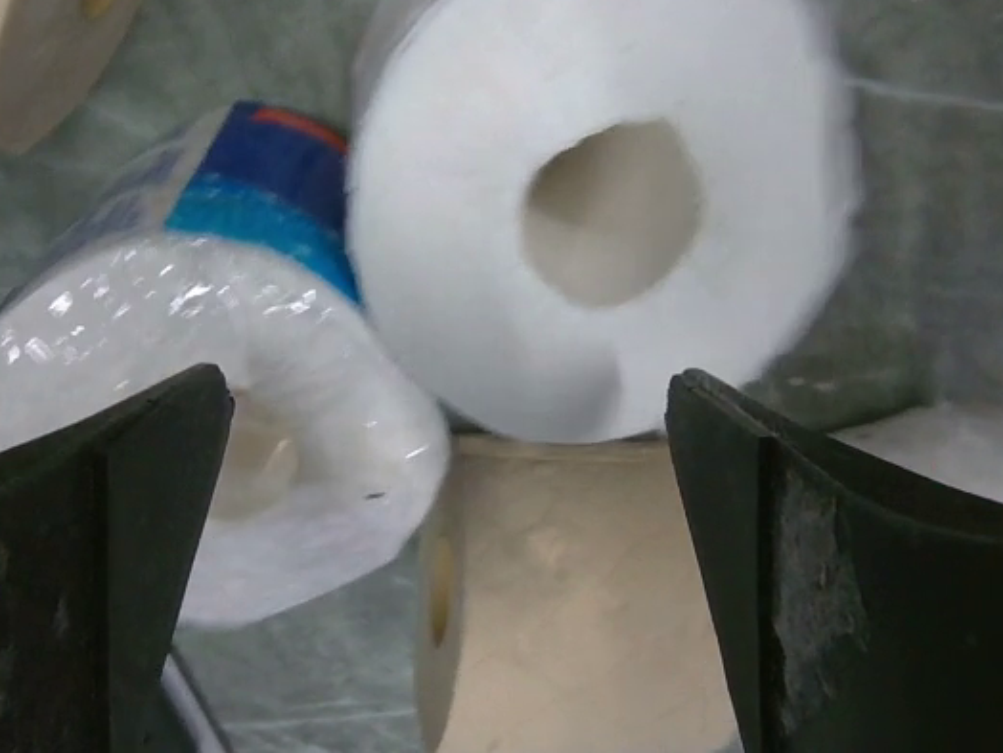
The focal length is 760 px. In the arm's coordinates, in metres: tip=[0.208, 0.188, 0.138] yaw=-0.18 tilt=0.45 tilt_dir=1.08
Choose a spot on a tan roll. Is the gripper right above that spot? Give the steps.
Tan roll: at (569, 642)
Where the gripper would land: (452, 338)
Offset right in the image ≈ 0.038 m
Offset up in the image ≈ -0.126 m
Image right, in the arm's axes = (cos(yaw), sin(yaw)) = (cos(-0.18), sin(-0.18)) = (0.984, -0.179)
Image up, in the arm's axes = (-sin(yaw), cos(yaw)) = (0.179, 0.984)
Move = offset right × image right + offset up × image up = 0.038 × (0.984, -0.179) + (-0.126) × (0.179, 0.984) = (0.015, -0.131) m
Goal = tip + move = (0.208, 0.188) + (0.015, -0.131) = (0.223, 0.057) m
Distance to move = √(0.015² + (-0.131)²) = 0.132 m
Lined up (within 0.02 m)? 0.132 ≥ 0.02, so no
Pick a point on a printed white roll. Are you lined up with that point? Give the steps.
Printed white roll: at (603, 179)
Where the gripper would land: (452, 338)
Offset right in the image ≈ 0.034 m
Offset up in the image ≈ 0.031 m
Image right, in the arm's axes = (cos(yaw), sin(yaw)) = (cos(-0.18), sin(-0.18)) = (0.984, -0.179)
Image up, in the arm's axes = (-sin(yaw), cos(yaw)) = (0.179, 0.984)
Move = offset right × image right + offset up × image up = 0.034 × (0.984, -0.179) + 0.031 × (0.179, 0.984) = (0.039, 0.024) m
Goal = tip + move = (0.208, 0.188) + (0.039, 0.024) = (0.247, 0.212) m
Distance to move = √(0.039² + 0.024²) = 0.046 m
Lined up (within 0.02 m)? 0.046 ≥ 0.02, so no
